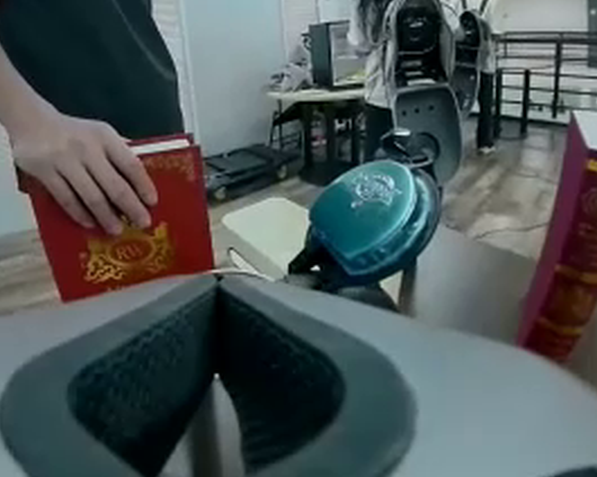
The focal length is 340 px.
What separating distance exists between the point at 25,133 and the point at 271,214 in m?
0.362

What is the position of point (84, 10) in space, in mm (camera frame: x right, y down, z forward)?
(-342, -350, 390)

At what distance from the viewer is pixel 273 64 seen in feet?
9.613

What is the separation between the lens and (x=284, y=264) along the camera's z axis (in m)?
0.433

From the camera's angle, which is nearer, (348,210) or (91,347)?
(91,347)

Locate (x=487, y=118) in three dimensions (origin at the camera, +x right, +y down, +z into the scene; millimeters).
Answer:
(1776, -975, 2915)

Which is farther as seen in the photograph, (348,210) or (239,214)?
(239,214)

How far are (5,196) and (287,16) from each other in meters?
2.931

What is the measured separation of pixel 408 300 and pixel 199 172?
36.1cm

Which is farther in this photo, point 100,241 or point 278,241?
point 278,241

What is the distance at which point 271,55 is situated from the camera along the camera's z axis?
286.9 centimetres

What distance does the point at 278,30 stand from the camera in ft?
9.227

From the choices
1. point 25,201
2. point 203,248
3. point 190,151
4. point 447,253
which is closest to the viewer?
point 190,151

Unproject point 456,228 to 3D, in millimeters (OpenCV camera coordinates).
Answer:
(943, -23, 2086)

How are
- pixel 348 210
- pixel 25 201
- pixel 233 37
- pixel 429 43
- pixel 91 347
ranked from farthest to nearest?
pixel 233 37 → pixel 25 201 → pixel 429 43 → pixel 348 210 → pixel 91 347

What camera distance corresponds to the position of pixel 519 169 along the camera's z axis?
2684 mm

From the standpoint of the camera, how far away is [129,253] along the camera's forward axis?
32.9 cm

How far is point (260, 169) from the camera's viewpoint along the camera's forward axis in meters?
2.655

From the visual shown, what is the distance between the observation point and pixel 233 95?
276.4cm

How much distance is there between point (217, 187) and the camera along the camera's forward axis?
2.454m

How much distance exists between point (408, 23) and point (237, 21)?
1.855m

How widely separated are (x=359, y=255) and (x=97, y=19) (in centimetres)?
54.5

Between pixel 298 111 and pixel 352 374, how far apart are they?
3.209 m
